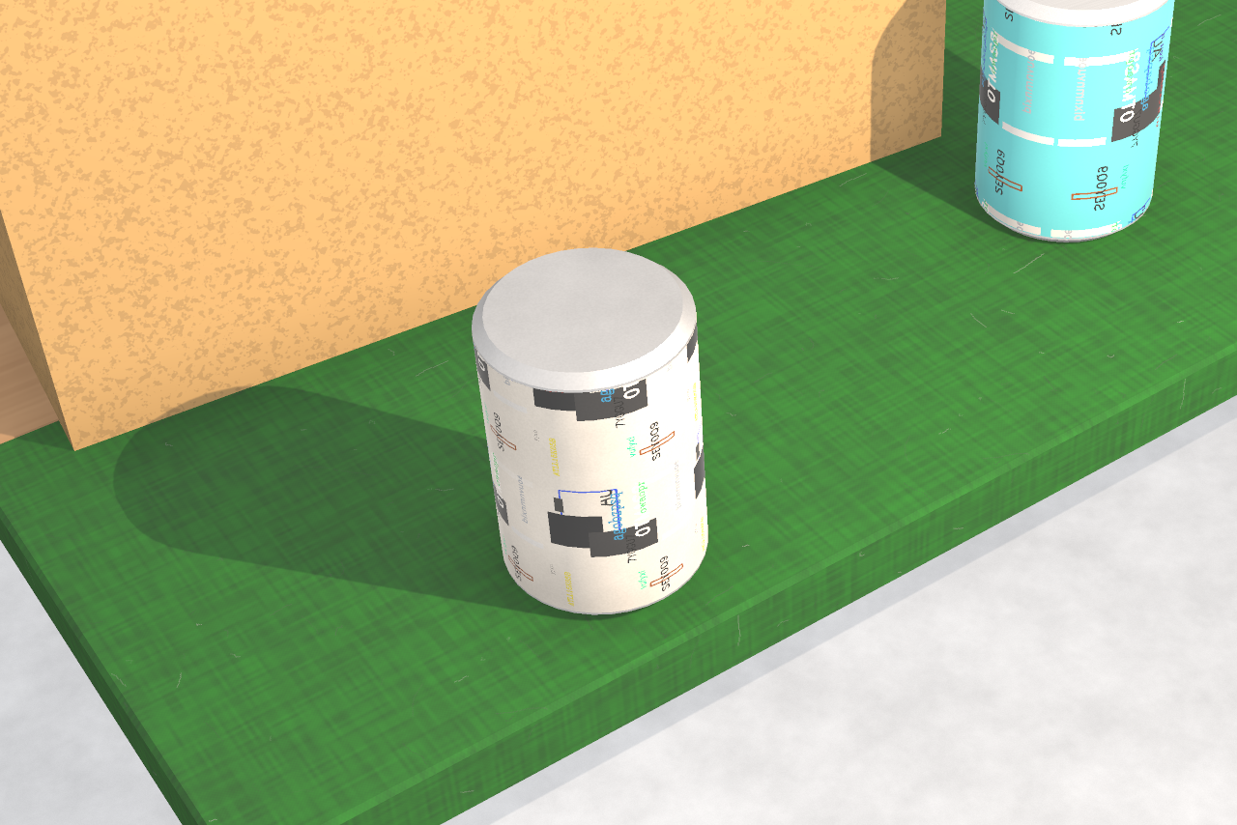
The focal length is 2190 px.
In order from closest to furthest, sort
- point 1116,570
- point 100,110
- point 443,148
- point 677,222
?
1. point 100,110
2. point 443,148
3. point 677,222
4. point 1116,570

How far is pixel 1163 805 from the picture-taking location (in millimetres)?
1655

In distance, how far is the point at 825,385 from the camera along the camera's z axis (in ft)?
2.78

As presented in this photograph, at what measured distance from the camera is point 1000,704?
1.74m

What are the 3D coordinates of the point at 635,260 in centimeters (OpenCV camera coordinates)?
(0.6, -5.1, 73.4)

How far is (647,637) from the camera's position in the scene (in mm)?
753

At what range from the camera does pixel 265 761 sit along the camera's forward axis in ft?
2.37

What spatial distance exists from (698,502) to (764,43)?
9.12 inches

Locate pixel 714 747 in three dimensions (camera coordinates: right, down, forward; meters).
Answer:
(0.076, 0.264, 1.726)

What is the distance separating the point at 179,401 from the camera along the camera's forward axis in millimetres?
858

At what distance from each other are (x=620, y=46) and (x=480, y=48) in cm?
6.2

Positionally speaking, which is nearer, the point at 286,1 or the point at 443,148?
the point at 286,1

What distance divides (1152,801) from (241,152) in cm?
108.4

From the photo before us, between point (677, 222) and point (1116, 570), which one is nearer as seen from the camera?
point (677, 222)

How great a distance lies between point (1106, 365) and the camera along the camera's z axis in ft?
2.77

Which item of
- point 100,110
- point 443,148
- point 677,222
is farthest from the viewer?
point 677,222

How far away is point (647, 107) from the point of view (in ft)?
2.90

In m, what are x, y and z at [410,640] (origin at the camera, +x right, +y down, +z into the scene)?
(-0.072, 0.079, 0.759)

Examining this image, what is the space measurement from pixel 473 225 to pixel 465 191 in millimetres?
17

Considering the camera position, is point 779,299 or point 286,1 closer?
point 286,1

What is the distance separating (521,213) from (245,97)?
13.6 cm

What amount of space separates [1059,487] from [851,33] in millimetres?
215

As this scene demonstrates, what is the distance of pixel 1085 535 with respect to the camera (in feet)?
6.16
